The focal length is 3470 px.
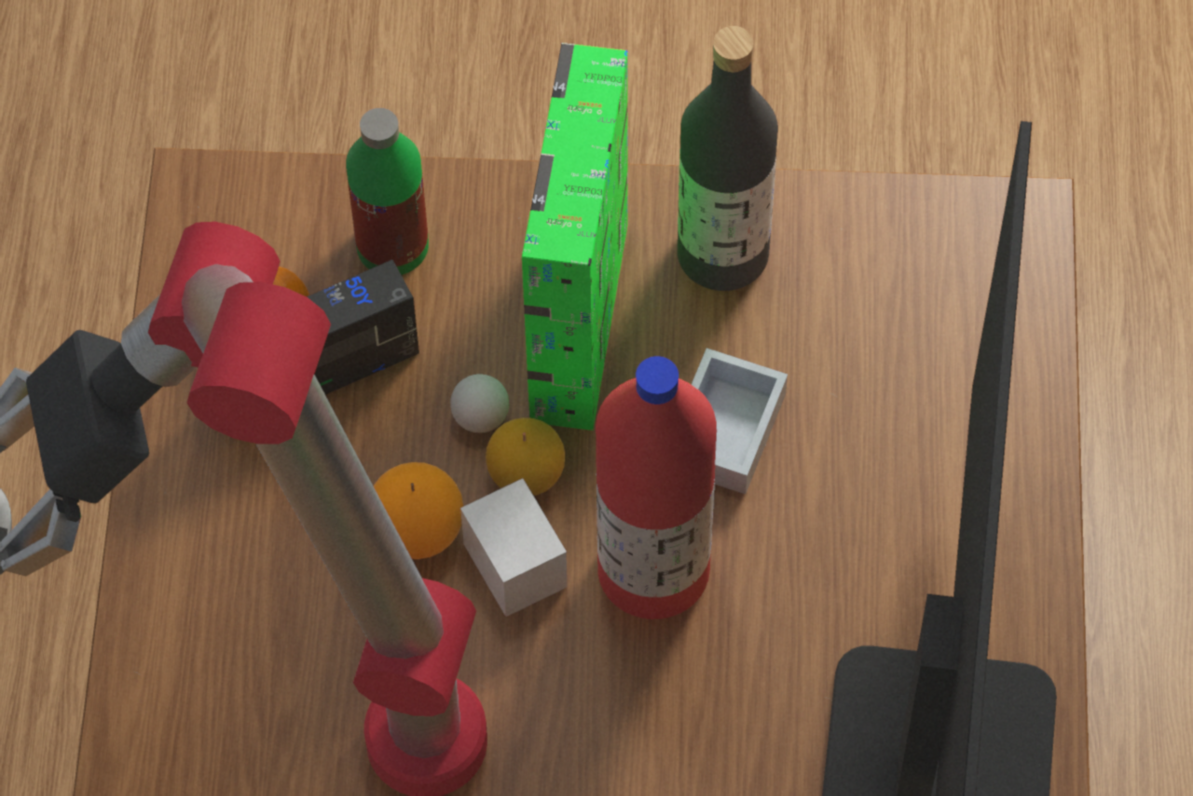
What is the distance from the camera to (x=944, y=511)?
2736 mm

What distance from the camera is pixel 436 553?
2694 mm

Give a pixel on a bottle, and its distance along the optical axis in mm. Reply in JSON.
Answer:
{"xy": [387, 194], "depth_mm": 2733}

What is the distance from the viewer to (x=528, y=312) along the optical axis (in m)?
2.621

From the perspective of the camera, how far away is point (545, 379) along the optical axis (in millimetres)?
2710

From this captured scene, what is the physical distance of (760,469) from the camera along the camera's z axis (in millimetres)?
2755

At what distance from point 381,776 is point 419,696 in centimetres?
17.2

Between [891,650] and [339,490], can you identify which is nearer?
[339,490]

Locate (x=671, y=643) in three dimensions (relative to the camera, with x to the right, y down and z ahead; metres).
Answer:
(0.058, 0.190, 2.683)

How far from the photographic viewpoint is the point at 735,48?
8.484ft

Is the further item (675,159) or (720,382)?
(675,159)

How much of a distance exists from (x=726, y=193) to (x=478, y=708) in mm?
446

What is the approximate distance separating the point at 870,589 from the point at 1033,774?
0.649 feet

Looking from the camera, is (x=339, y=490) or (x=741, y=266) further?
(x=741, y=266)

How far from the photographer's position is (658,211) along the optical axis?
2.872 m

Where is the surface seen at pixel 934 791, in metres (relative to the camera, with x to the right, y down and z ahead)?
(0.255, 0.297, 2.611)

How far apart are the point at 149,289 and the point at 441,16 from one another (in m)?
1.047

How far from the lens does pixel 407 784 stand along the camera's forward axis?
2599mm
